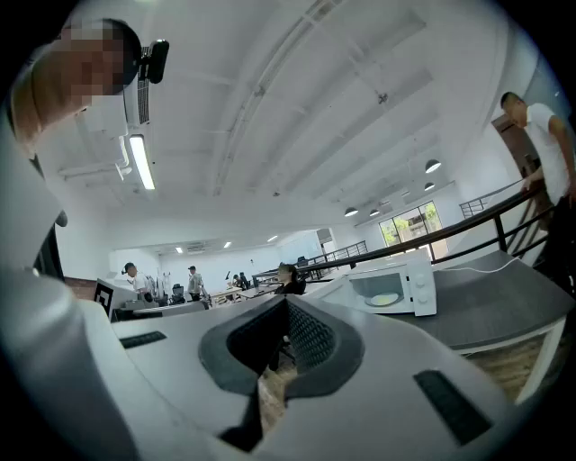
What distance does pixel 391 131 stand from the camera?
3053 millimetres

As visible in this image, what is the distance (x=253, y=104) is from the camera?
1.812 m

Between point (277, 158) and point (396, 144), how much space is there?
165.37 inches

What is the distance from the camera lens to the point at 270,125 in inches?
101.76

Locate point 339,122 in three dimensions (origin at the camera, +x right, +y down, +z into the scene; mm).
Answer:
(1329, -2723, 2818)

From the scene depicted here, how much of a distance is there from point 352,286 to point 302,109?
329.7 centimetres

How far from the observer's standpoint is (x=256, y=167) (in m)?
3.802

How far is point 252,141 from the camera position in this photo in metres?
2.890

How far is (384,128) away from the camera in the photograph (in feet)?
9.759

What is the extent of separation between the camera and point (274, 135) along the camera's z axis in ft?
9.460

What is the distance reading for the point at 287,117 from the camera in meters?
2.468

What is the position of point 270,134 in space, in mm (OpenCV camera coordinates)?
(-404, -2249, 2823)
